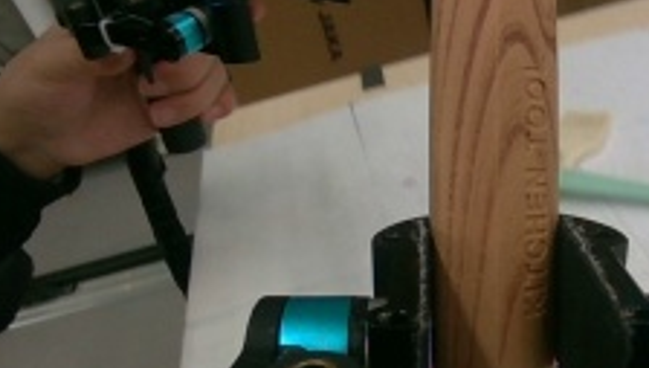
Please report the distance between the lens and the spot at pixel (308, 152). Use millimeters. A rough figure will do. 480 mm.
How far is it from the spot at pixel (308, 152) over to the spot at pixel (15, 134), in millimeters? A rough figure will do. 191 mm.
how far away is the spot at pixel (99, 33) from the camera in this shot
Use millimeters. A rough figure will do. 266 mm.
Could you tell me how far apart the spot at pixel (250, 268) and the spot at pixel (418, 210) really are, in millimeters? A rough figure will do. 107 mm.
